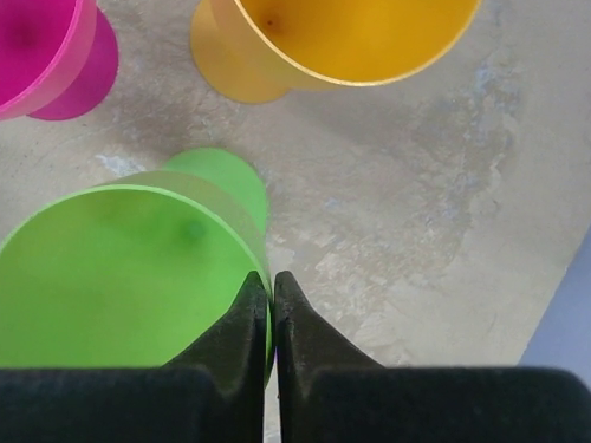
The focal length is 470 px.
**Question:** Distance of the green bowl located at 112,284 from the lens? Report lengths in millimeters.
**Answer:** Maybe 173 millimeters.

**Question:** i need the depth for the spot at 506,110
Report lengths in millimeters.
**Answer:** Its depth is about 345 millimeters.

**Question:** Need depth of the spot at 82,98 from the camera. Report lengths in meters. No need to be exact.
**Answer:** I'd estimate 0.26 meters.

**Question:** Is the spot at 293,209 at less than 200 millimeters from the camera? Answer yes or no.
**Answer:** No.

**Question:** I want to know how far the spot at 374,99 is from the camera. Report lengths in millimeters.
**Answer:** The camera is 314 millimeters from the spot at 374,99.

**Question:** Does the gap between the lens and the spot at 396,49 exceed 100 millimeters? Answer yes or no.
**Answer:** Yes.

